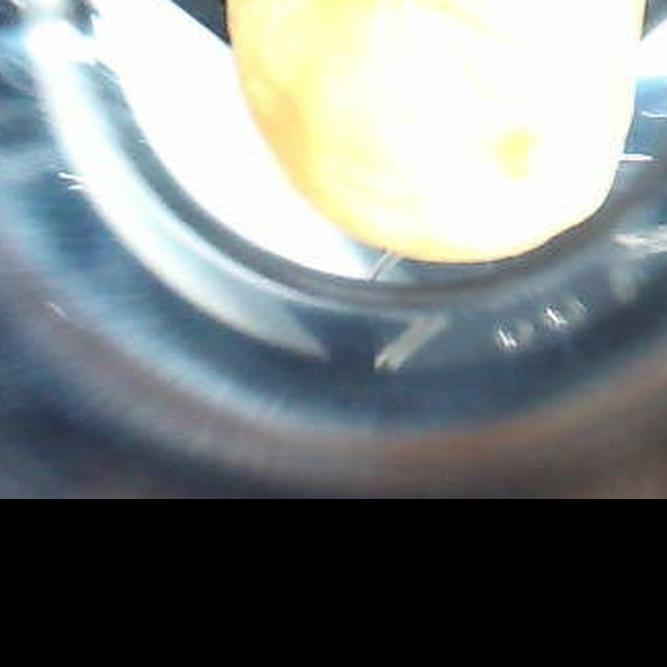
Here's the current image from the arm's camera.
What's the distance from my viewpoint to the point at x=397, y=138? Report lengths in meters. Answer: ~0.097 m
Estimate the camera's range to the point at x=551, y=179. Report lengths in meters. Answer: ~0.100 m
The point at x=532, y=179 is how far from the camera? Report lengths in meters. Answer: ~0.099 m
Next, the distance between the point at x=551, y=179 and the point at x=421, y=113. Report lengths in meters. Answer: ~0.017 m
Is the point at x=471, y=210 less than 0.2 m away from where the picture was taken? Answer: Yes
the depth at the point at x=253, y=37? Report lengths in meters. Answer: ~0.103 m
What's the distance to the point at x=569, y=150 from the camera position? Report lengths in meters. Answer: ~0.098 m
